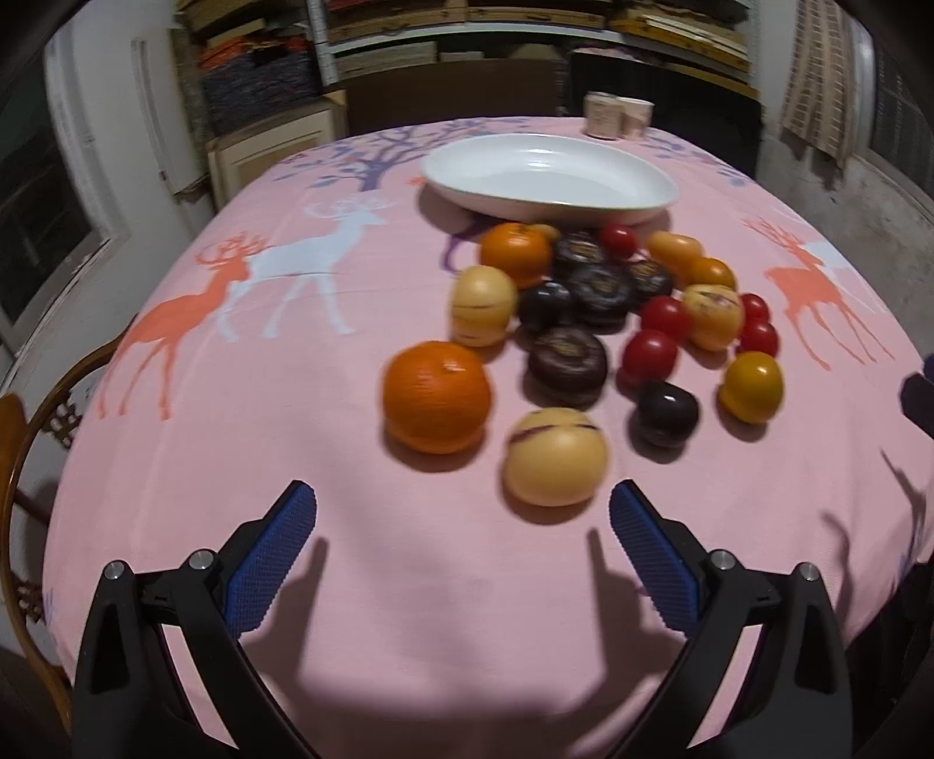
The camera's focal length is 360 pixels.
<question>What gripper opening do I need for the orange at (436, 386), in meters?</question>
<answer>The estimated width of the orange at (436, 386) is 0.042 m.</answer>
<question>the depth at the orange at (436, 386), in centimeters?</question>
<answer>Relative to the camera, the orange at (436, 386) sits at a depth of 13.0 cm.</answer>
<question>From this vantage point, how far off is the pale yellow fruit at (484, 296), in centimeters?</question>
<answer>The distance between the lens and the pale yellow fruit at (484, 296) is 16.9 cm.</answer>
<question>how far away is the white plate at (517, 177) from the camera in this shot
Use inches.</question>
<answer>From the lens, the white plate at (517, 177) is about 13.3 in away.</answer>
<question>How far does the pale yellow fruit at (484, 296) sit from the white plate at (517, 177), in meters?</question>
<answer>The segment joining the white plate at (517, 177) and the pale yellow fruit at (484, 296) has a length of 0.253 m.</answer>
